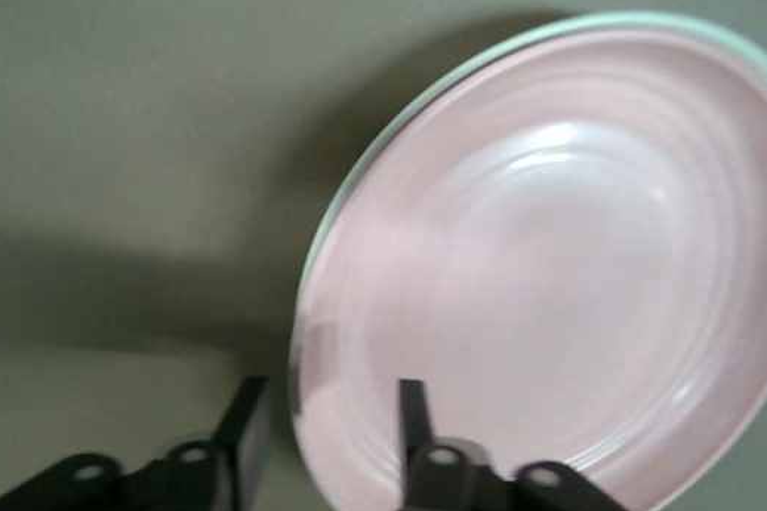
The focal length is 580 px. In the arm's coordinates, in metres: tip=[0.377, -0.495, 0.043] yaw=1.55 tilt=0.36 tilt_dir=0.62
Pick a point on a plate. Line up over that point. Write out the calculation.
Plate: pixel (579, 239)
Going straight down, the gripper lands at: (322, 391)
Offset right in the image ≈ 0.089 m
Offset up in the image ≈ 0.040 m
Image right, in the arm's axes = (cos(yaw), sin(yaw)) = (cos(1.55), sin(1.55)) = (0.021, 1.000)
Image up, in the arm's axes = (-sin(yaw), cos(yaw)) = (-1.000, 0.021)
Move = offset right * image right + offset up * image up = 0.089 * (0.021, 1.000) + 0.040 * (-1.000, 0.021) = (-0.038, 0.090) m
Target = tip + move = (0.377, -0.495) + (-0.038, 0.090) = (0.339, -0.405) m
Length of the move = sqrt((-0.038)^2 + 0.090^2) = 0.098 m
Already lined up (within 0.02 m)? 0.098 >= 0.02, so no
